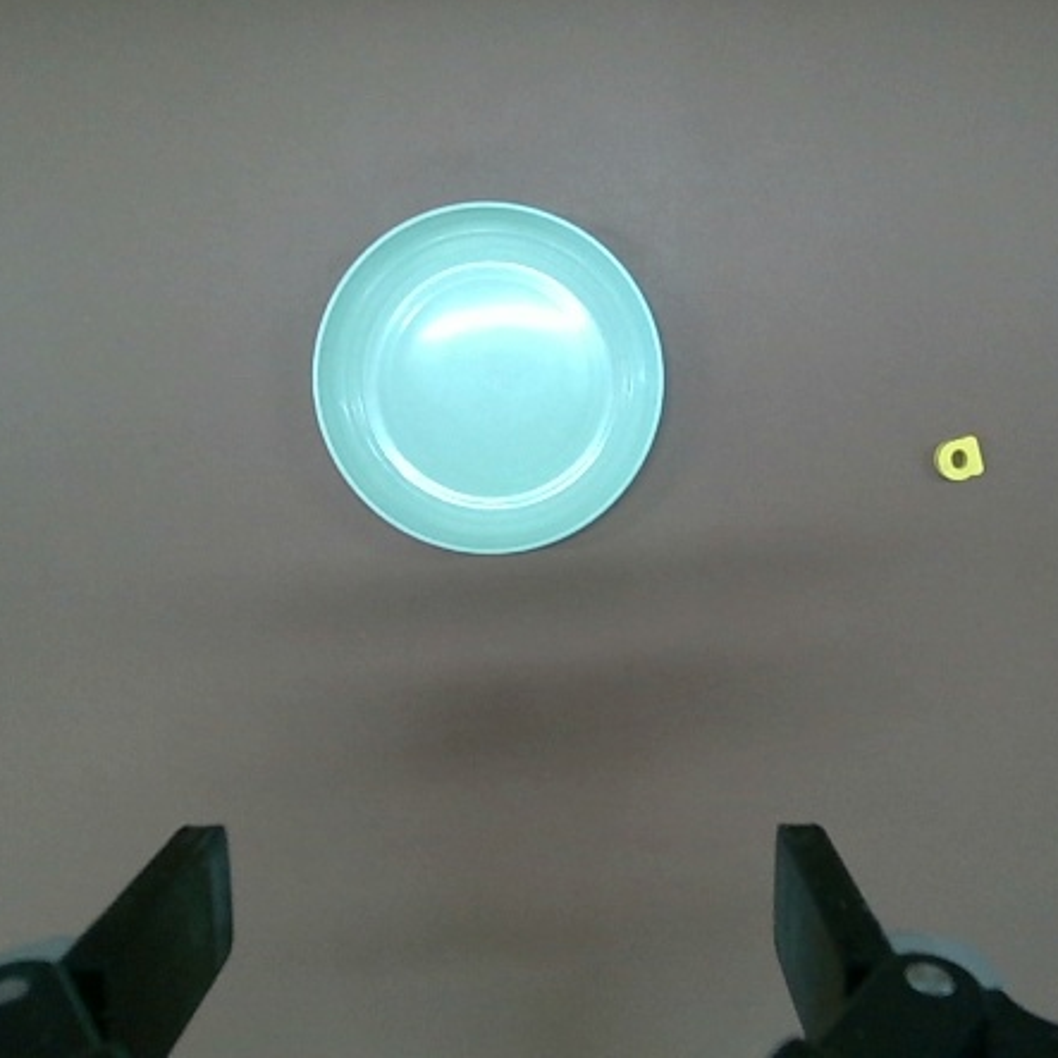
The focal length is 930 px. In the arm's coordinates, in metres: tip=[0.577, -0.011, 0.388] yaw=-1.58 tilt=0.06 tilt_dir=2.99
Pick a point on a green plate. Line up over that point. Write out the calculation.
Green plate: pixel (490, 354)
Going straight down, the gripper lands at: (552, 507)
Error right in the picture ~ -0.035 m
Error up in the picture ~ 0.089 m
Picture right, in the arm's axes = (cos(yaw), sin(yaw)) = (cos(-1.58), sin(-1.58)) = (-0.009, -1.000)
Picture up, in the arm's axes = (-sin(yaw), cos(yaw)) = (1.000, -0.009)
Move = error right * picture right + error up * picture up = -0.035 * (-0.009, -1.000) + 0.089 * (1.000, -0.009) = (0.089, 0.034) m
Goal = tip + move = (0.577, -0.011) + (0.089, 0.034) = (0.666, 0.023) m
Distance to move = sqrt(0.089**2 + 0.034**2) = 0.095 m
Lined up already (within 0.02 m)? 0.095 >= 0.02, so no
